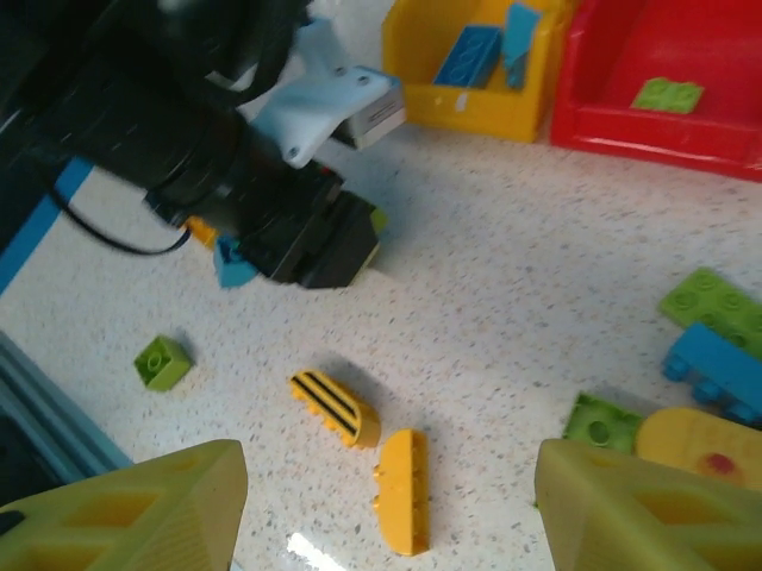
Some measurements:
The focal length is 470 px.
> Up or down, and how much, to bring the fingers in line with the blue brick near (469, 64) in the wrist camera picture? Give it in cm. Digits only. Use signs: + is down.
-7.0
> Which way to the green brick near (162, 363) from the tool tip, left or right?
left
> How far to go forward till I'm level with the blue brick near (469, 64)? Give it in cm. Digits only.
32.6
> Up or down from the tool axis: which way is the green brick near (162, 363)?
down
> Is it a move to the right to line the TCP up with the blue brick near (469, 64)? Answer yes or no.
Yes.
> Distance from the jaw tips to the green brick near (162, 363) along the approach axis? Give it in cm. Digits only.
22.9
